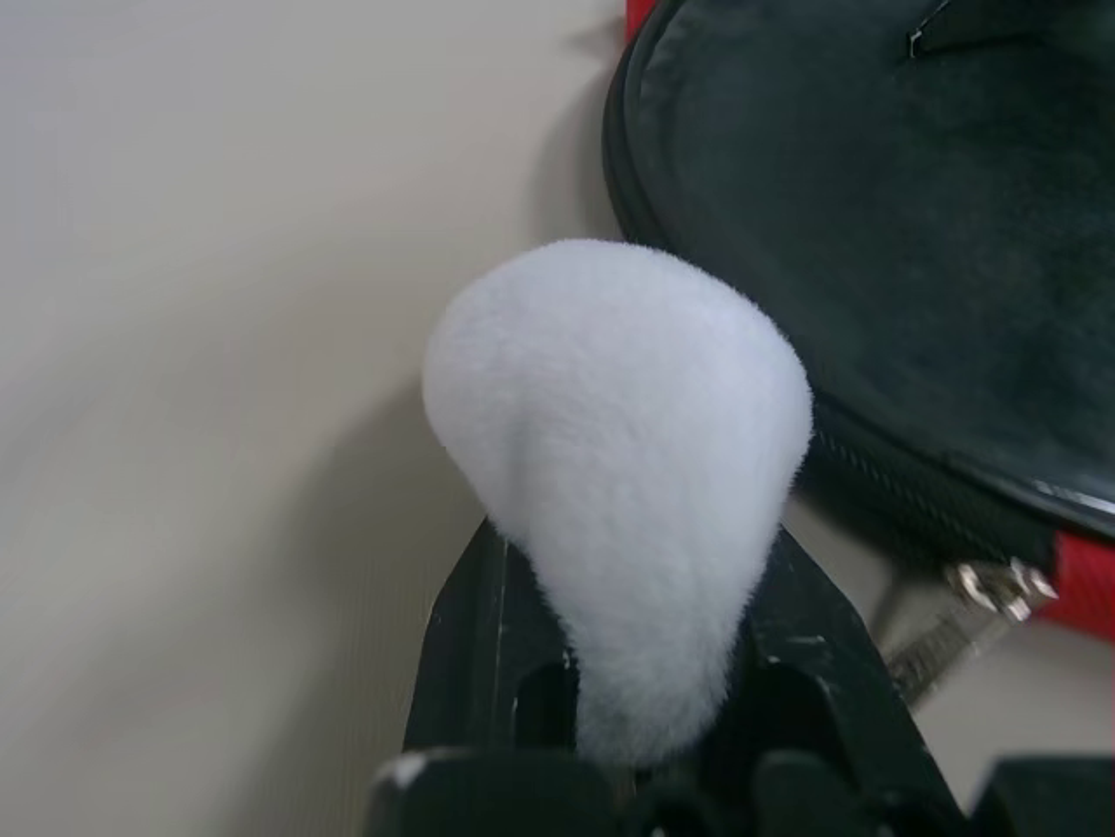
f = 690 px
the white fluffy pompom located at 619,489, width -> Around 1.3 in.
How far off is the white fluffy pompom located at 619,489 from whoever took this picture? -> Around 2.4 in.
